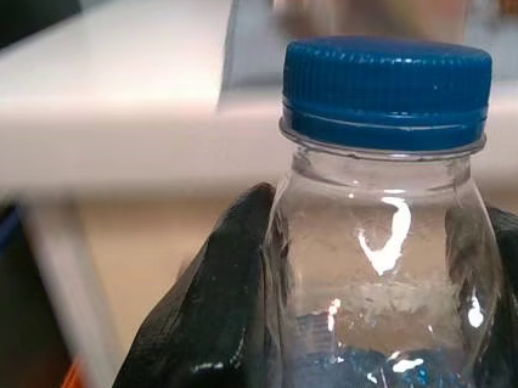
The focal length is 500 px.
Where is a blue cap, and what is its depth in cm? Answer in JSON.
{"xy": [356, 93], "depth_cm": 6.7}
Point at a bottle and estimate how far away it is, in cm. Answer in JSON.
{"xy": [394, 230], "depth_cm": 8.0}
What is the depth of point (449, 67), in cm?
6.5
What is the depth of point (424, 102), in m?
0.067
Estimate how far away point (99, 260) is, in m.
0.211
